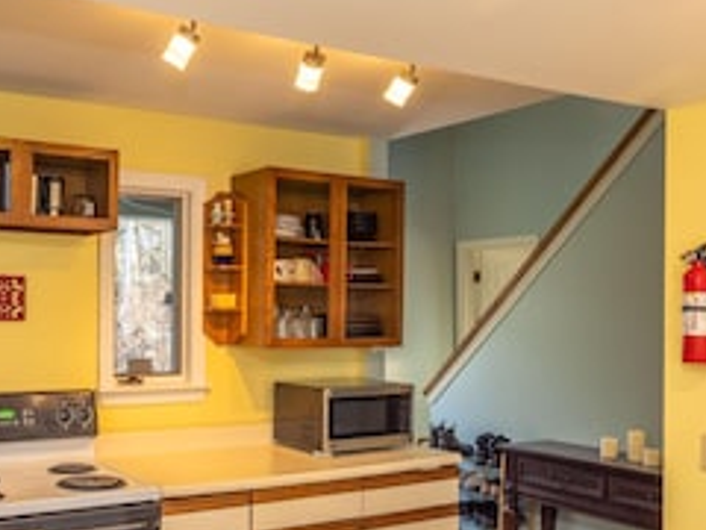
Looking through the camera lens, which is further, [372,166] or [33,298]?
[372,166]

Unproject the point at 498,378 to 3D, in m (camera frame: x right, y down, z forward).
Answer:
(0.82, 0.70, 5.32)

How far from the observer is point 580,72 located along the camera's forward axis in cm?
247

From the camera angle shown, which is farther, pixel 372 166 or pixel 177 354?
pixel 372 166

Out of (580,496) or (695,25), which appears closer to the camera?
(695,25)

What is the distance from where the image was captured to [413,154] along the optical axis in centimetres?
612

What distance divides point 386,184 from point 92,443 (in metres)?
1.73

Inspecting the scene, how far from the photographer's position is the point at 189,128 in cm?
352

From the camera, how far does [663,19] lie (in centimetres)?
210

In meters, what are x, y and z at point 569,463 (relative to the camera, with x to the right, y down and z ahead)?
(0.98, 0.96, 4.24)

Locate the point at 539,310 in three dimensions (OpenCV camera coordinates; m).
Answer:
(1.00, 0.28, 5.10)

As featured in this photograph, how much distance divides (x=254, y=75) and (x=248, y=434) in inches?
59.8

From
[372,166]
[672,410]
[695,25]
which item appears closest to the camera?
[695,25]

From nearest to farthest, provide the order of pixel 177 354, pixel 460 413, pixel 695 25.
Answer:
pixel 695 25, pixel 177 354, pixel 460 413

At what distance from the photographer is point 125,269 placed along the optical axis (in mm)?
3301

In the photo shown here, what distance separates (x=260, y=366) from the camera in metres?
3.67

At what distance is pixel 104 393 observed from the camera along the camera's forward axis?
10.4 ft

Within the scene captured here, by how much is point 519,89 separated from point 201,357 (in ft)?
5.25

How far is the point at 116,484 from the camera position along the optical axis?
2561 mm

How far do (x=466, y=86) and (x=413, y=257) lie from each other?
2.90 metres

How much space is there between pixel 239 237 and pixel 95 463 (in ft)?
3.73

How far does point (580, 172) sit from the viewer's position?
18.0ft

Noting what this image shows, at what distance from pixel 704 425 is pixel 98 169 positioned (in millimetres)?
2175
